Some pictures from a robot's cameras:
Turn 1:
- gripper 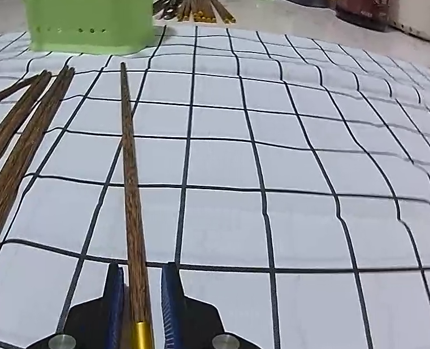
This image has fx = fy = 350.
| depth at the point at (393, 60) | 43.8 centimetres. |
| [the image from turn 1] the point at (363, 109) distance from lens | 27.8 centimetres. |
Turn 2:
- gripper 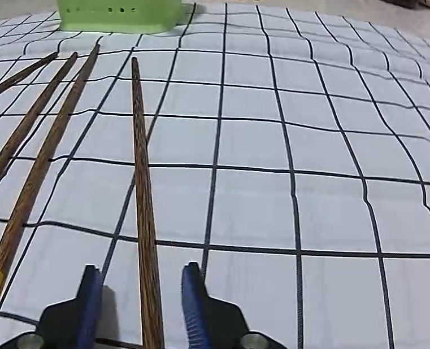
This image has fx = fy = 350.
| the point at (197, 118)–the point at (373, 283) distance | 13.9 centimetres. |
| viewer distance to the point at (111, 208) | 15.7 centimetres. |
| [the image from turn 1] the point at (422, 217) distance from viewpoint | 17.5 centimetres. |
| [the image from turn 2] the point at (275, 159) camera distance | 18.8 centimetres. |
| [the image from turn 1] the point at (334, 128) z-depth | 24.5 centimetres. |
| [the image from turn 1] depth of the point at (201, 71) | 29.7 centimetres. |
